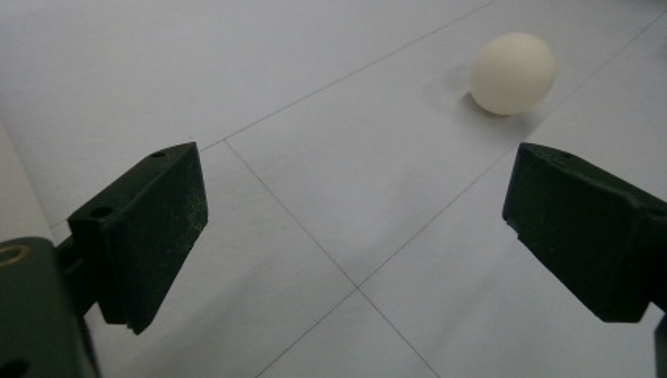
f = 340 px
In the real scene, the surface at [598, 107] and the surface at [321, 191] are separated by 17.5 centimetres, point to point.
The depth of the surface at [367, 25] is 22.8 centimetres.
The Euclidean distance from the surface at [551, 320] to the surface at [36, 210] measures 20.0 centimetres.
Out of the surface at [458, 164] and the surface at [598, 107], the one further from the camera is the surface at [598, 107].
In this image, the depth of the surface at [557, 46] is roughly 23.4 centimetres.
